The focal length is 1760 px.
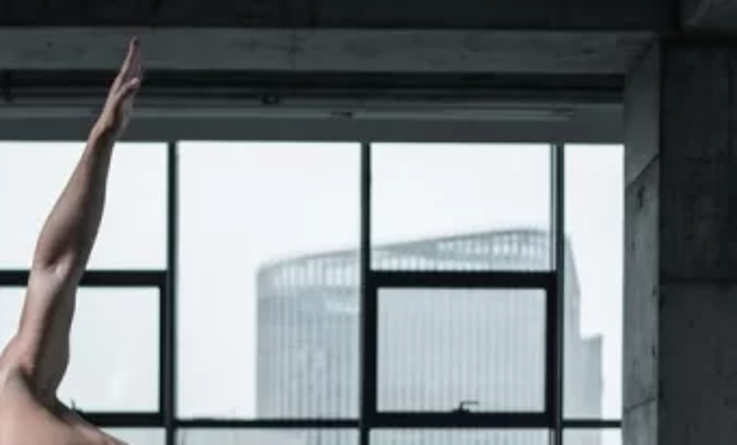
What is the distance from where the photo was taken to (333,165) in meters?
10.8

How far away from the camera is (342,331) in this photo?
35.4 feet

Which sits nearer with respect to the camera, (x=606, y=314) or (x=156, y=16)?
(x=156, y=16)

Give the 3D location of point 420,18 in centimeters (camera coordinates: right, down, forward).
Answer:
(23, -93, 815)

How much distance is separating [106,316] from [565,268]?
2.79 metres

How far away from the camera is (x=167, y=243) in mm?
10695

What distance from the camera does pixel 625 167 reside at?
8966 millimetres

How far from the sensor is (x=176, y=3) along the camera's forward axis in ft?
26.5

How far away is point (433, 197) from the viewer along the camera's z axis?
1087 cm

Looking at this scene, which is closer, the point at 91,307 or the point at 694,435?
the point at 694,435

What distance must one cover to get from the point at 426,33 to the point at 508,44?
43 cm

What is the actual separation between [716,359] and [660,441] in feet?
1.50

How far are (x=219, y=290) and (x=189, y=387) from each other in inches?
24.5

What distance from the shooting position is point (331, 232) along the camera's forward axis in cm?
1080

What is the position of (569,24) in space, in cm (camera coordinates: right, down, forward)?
(92, -90, 828)

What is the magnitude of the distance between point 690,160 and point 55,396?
505 centimetres

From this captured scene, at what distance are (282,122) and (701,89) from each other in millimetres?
2748

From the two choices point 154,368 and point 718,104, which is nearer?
point 718,104

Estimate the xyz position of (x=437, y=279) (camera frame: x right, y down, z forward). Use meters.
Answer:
(0.42, 0.35, 10.81)

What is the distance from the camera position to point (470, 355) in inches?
425

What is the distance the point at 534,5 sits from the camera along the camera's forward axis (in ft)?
27.0
